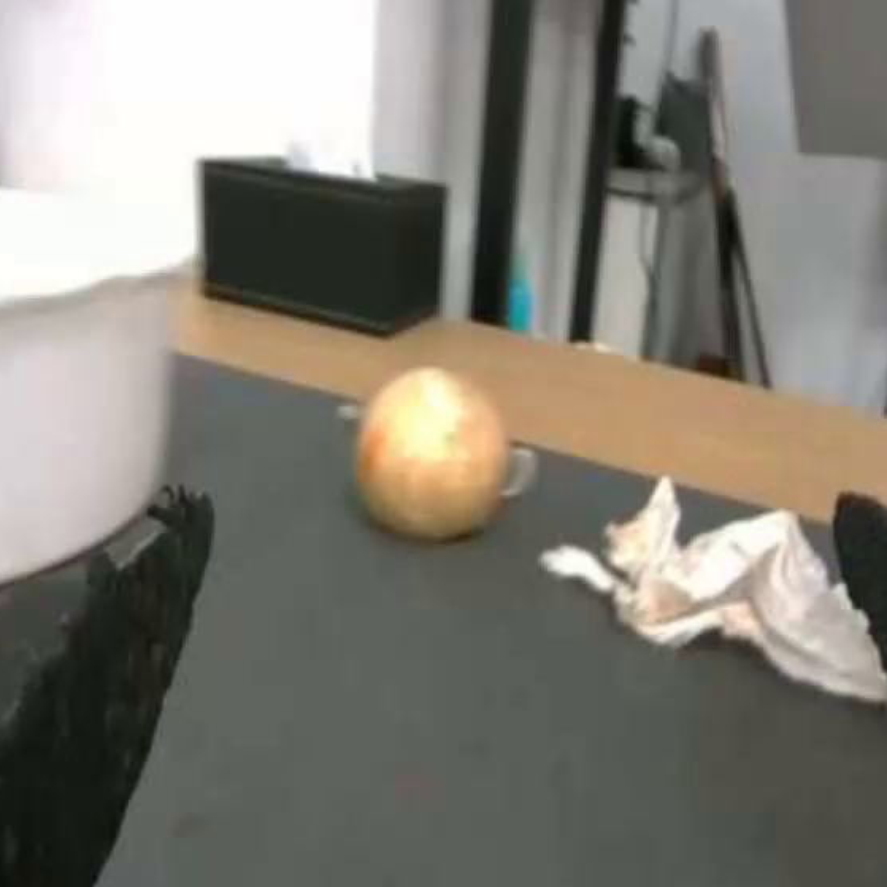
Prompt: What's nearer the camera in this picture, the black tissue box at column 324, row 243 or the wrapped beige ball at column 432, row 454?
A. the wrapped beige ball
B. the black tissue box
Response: A

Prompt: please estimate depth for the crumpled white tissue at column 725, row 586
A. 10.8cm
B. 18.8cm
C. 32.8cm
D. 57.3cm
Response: C

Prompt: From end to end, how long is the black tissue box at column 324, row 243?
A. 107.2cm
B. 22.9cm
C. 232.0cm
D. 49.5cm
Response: B

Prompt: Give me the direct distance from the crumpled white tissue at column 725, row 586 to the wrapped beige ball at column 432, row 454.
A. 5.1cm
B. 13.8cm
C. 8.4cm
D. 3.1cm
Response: B

